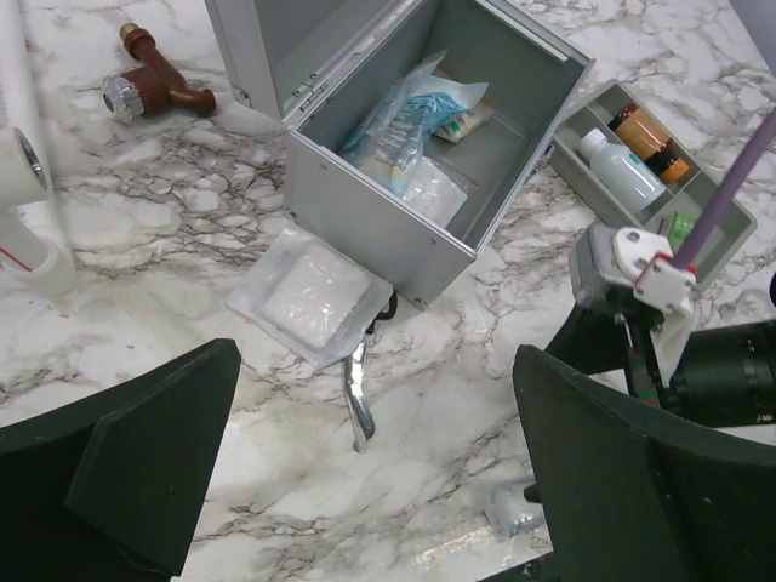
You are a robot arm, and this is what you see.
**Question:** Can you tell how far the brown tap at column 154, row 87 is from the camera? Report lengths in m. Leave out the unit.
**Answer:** 0.41

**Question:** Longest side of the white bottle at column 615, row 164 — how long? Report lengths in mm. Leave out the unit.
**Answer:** 99

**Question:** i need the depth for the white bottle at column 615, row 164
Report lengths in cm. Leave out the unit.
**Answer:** 50

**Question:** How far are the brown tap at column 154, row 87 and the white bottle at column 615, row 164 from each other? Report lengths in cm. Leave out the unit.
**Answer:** 45

